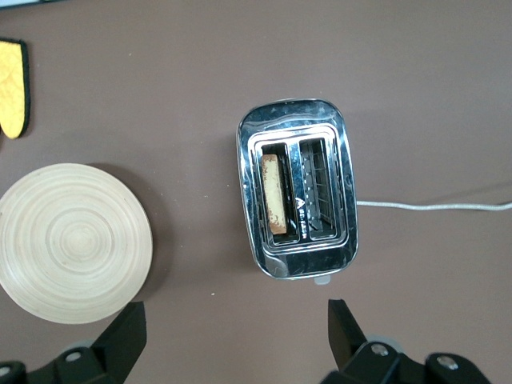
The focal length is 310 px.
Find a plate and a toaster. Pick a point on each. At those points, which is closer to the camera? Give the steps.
Plate: at (77, 240), depth ≈ 59.3 cm
Toaster: at (292, 142), depth ≈ 41.8 cm
Comparison: 41.8 < 59.3
Answer: toaster
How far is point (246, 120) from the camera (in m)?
0.417
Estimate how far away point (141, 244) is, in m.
0.587
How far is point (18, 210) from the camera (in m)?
0.584
